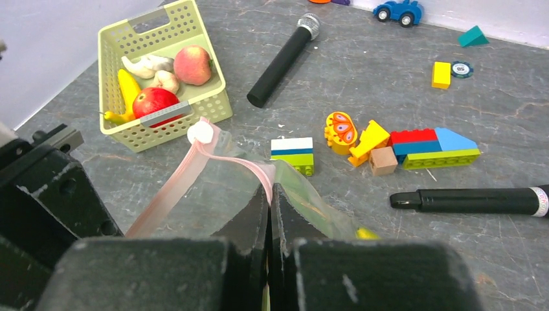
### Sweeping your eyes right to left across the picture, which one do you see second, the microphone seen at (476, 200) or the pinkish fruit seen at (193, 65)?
the pinkish fruit

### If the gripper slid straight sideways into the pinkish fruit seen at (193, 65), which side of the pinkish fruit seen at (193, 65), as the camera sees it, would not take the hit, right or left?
left

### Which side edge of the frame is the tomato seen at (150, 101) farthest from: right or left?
right

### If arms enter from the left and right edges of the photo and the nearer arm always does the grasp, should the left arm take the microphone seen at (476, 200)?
no

